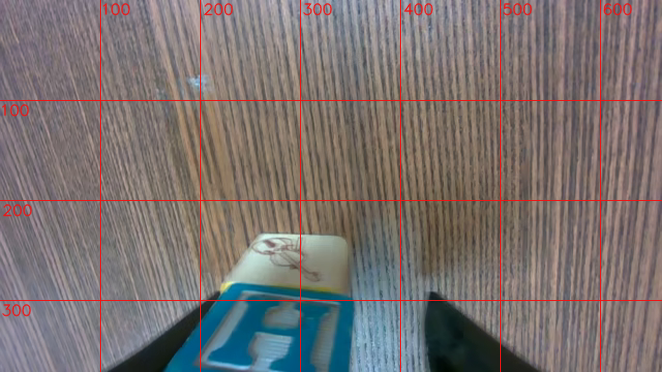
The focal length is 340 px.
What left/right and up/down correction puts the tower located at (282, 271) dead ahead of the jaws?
Left by 12 mm and up by 15 mm
